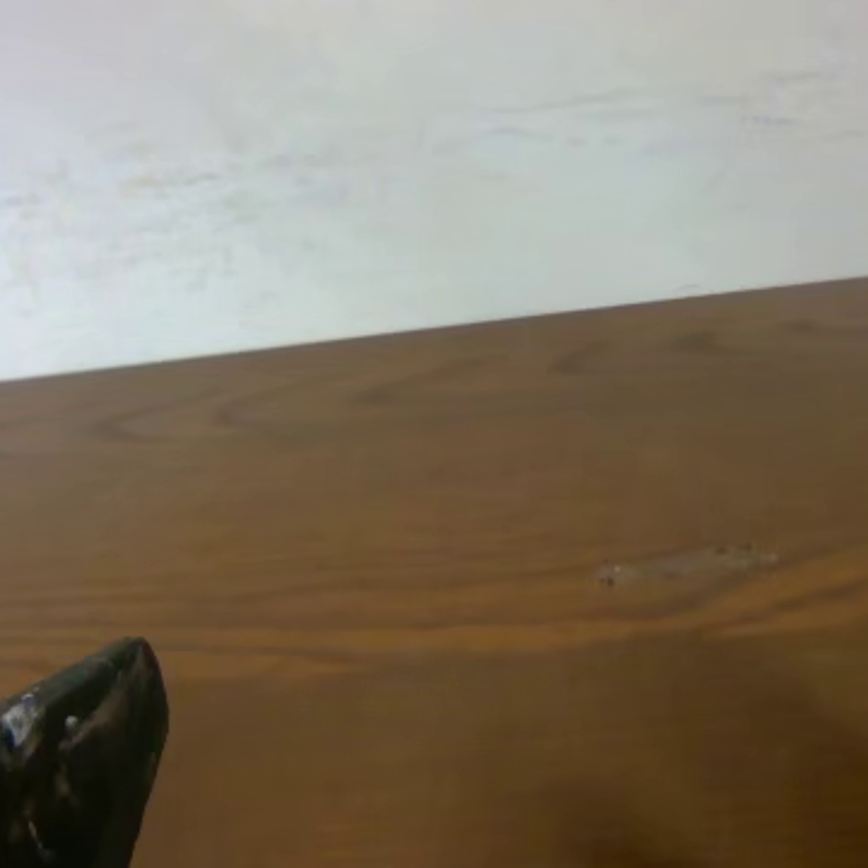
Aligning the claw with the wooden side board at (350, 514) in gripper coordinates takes 102 mm to the left and 141 mm down.
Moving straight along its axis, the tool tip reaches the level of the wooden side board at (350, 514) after 285 mm.
